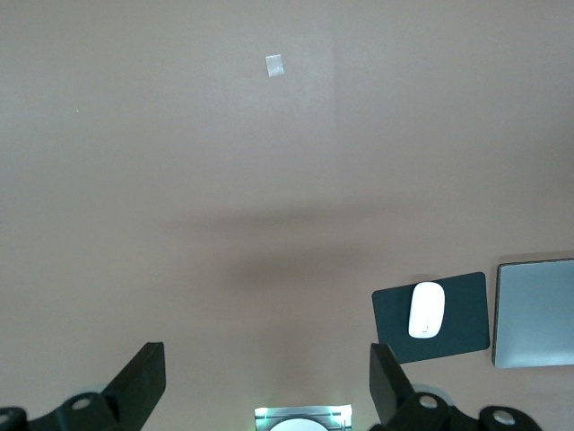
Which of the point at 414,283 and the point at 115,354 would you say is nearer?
the point at 414,283

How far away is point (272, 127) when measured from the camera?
1.843 feet

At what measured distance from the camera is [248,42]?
0.530m

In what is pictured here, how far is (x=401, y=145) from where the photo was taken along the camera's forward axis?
1.859ft

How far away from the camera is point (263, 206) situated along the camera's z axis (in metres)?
0.593

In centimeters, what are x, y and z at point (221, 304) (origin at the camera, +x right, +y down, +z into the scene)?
(-12.5, 15.7, 63.8)

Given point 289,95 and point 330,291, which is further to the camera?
point 330,291

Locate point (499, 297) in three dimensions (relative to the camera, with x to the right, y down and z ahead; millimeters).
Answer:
(379, 141, 624)

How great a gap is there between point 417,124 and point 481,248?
0.247m

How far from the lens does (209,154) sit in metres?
0.574

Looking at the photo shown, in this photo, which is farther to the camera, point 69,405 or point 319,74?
point 319,74

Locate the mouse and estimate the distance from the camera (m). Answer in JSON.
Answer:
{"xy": [426, 310], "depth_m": 0.620}

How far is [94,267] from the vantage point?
62.3cm

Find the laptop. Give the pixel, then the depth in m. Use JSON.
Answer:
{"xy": [535, 312], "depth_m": 0.629}

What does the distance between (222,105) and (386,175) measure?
290mm

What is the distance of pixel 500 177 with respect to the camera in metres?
0.577

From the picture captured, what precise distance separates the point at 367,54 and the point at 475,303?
47.3 centimetres

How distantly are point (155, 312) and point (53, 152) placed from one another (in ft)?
1.070

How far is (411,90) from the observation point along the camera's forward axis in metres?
0.545
